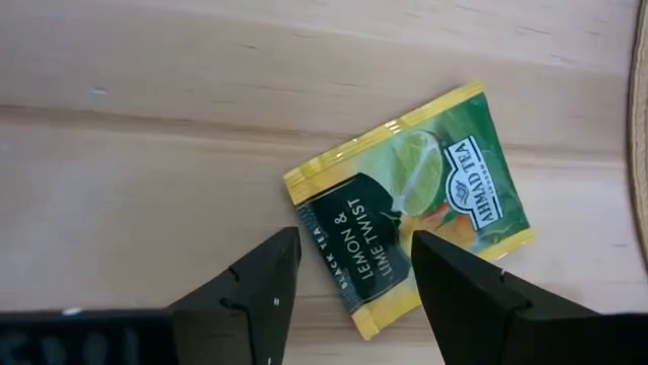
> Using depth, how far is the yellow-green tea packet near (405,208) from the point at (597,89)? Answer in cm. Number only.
9.9
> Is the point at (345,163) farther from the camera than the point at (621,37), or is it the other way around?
point at (621,37)
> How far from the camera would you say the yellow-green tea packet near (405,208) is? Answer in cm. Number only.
11.6
